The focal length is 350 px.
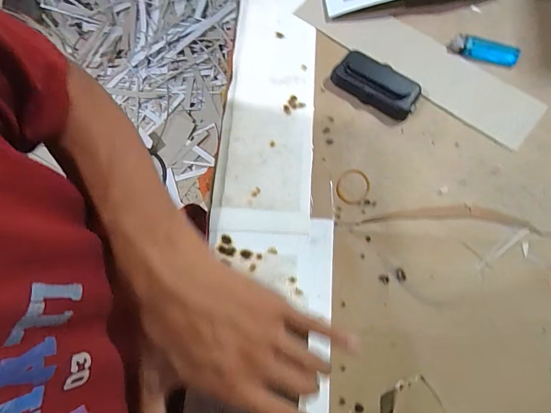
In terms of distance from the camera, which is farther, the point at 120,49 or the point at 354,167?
the point at 120,49

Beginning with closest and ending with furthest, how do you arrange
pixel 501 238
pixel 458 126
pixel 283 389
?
pixel 283 389
pixel 501 238
pixel 458 126

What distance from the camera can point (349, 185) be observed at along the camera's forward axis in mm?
405

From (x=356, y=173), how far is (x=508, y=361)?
24.3 centimetres

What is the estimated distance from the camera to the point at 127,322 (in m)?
0.276

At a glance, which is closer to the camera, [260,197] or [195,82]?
[260,197]

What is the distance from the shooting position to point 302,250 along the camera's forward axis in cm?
38.6

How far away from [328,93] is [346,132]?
0.196 ft

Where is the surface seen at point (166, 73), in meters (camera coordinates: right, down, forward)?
(-0.401, -0.490, 1.282)

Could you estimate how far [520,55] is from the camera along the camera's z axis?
0.448 meters

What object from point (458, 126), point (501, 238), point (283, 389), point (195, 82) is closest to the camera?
point (283, 389)

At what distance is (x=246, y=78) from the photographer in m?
0.453

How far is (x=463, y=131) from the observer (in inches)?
16.83

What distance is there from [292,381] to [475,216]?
0.275m

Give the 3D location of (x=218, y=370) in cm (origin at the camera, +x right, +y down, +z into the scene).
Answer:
(-3.8, 11.1, 23.5)

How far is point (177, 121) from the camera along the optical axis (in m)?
1.245

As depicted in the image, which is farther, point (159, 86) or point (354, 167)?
point (159, 86)

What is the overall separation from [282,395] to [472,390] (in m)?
0.205

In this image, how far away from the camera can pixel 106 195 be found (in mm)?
259

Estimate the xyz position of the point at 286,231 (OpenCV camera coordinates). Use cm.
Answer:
(1.2, 2.8, 39.2)

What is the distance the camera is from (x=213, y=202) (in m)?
0.408

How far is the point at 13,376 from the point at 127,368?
0.350ft

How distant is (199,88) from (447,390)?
3.943 feet
